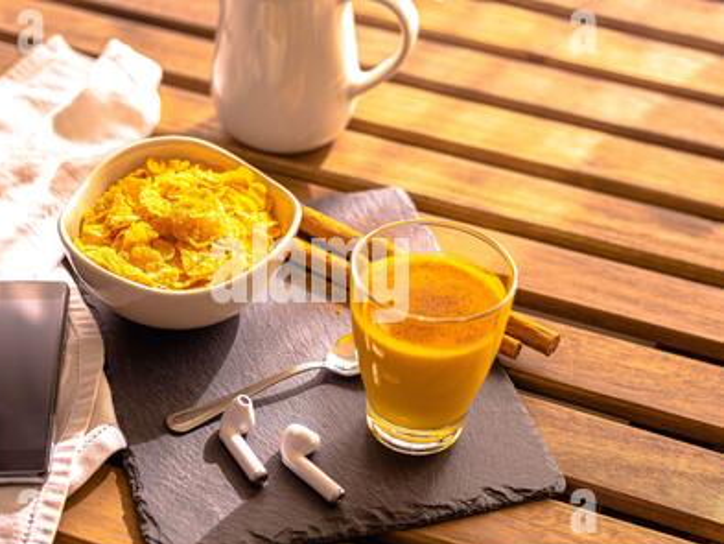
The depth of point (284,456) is 0.881 m.
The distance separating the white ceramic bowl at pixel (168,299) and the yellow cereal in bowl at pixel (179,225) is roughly 0.045 m.
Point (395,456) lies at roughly 0.891 m from the camera.
